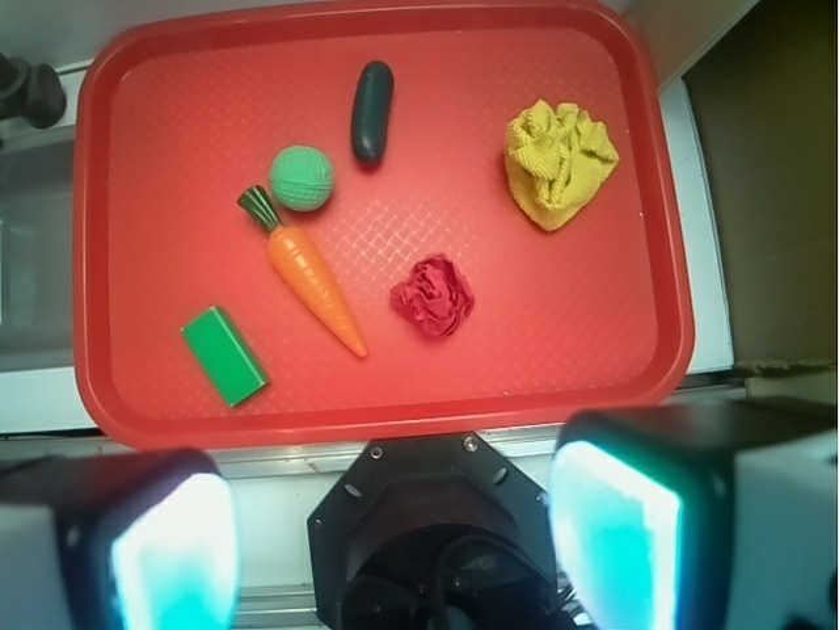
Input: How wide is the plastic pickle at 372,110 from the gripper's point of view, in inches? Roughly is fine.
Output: 1
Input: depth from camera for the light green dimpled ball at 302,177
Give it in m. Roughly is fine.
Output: 0.26
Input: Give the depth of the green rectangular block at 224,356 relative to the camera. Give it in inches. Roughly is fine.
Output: 11
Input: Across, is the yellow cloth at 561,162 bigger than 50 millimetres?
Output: yes
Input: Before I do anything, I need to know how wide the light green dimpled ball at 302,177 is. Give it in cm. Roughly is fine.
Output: 4
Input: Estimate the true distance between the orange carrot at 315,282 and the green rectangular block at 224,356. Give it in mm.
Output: 74
